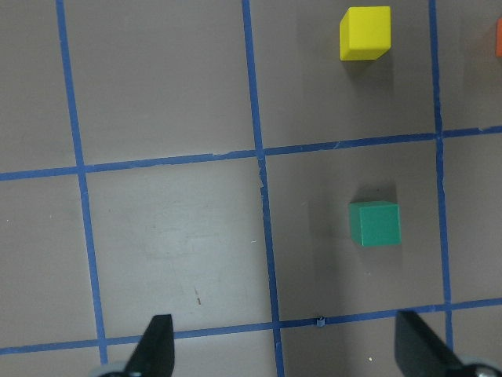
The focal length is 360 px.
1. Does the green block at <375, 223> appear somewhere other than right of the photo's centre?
no
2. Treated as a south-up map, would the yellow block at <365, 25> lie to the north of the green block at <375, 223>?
no
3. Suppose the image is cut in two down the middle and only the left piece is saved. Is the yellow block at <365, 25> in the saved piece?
no
